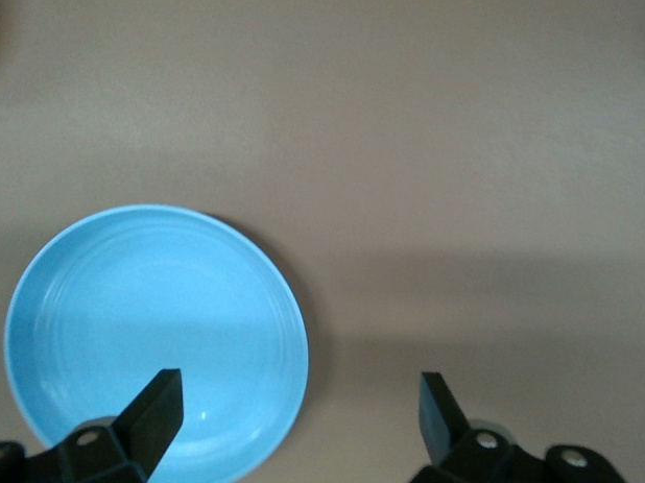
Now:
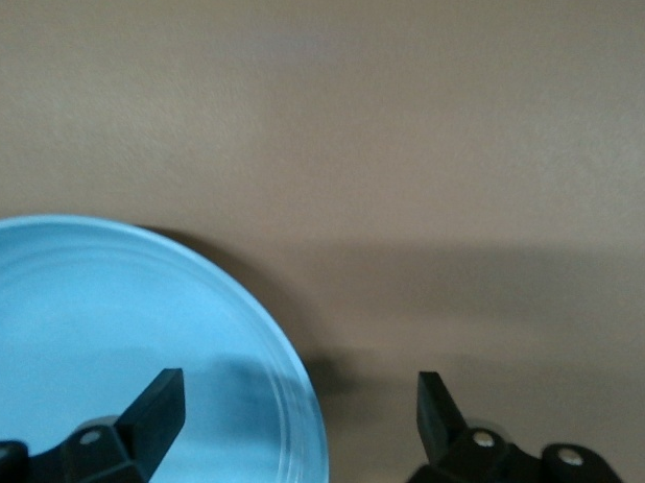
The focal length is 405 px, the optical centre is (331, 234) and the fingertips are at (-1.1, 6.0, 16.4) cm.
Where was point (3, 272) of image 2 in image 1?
[93, 250]
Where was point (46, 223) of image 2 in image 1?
[130, 211]
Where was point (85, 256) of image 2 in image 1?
[159, 233]
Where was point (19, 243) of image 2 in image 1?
[110, 225]
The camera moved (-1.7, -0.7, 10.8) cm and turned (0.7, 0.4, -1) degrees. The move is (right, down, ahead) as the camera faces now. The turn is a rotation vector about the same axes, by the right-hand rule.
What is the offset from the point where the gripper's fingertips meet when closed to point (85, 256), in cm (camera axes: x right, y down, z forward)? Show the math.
In image 1: (159, 233)
Lens distortion: small
Without the rotation = (159, 233) rotated by (-0.7, -0.4, 1) degrees = (156, 235)
Shift in x = 156 − 85 = 71 px
Pixels from centre = 156 − 331 = -175 px
Depth = (focal length × move right − pixels from centre × move ahead) / shift = (405 × (-1.7) − (-175) × 10.8) / 71 = (-688.5 − (-1890)) / 71 = 1201.5 / 71 = 16.9 cm
Right of the camera = (x − centre x) × depth / focal length = (85 − 331) × 16.9 / 405 = -10.3 cm
Down from the camera = (y − centre y) × depth / focal length = (256 − 234) × 16.9 / 405 = 0.9 cm
From the fingertips = (right, down, depth) − fingertips = (-10.3, 0.9, 16.9) − (-1.1, 6.0, 16.4) = (-9.2, -5.1, 0.5) cm
Between the fingers? no
